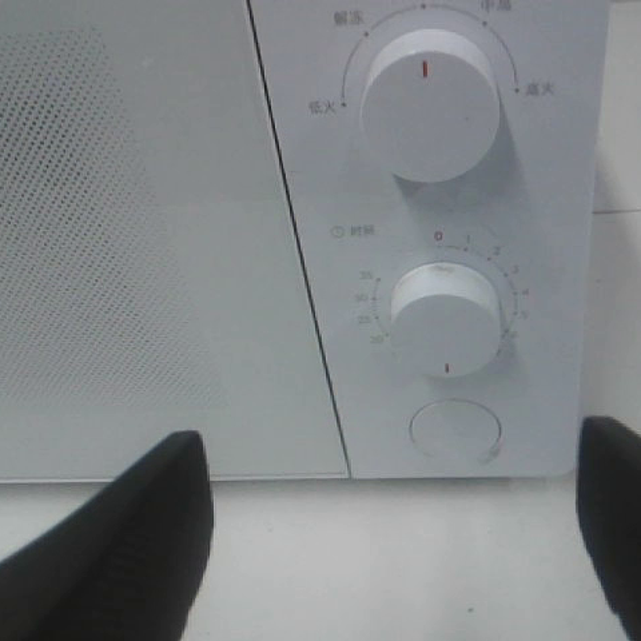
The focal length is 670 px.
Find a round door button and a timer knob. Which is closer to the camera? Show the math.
Round door button: at (454, 430), depth ≈ 26.3 cm
Timer knob: at (446, 318), depth ≈ 21.1 cm
Compare the depths: 21.1 < 26.3
Answer: timer knob
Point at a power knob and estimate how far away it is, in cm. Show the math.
Pixel: (430, 100)
Endpoints: (430, 30), (430, 182)
Apparent size = 182 - 30 = 152 px
Physical size ≈ 3.8 cm
Distance = focal length * physical size / apparent size = 670 * 3.8 / 152 = 16.8 cm
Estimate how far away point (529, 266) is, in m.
0.214
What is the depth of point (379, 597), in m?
0.262
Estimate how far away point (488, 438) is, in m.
0.264
